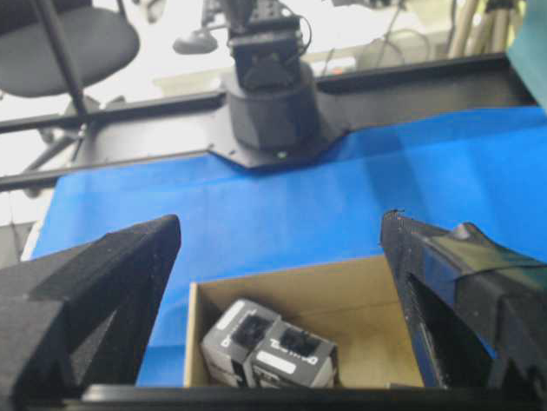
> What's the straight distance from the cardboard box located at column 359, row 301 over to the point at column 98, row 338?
17.8 inches
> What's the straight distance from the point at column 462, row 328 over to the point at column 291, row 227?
20.9 inches
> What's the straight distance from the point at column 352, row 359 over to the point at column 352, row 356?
0.1 inches
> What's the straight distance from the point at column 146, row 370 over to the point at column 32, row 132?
24.0 inches
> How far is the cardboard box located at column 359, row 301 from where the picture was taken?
21.7 inches
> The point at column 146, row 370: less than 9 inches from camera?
no
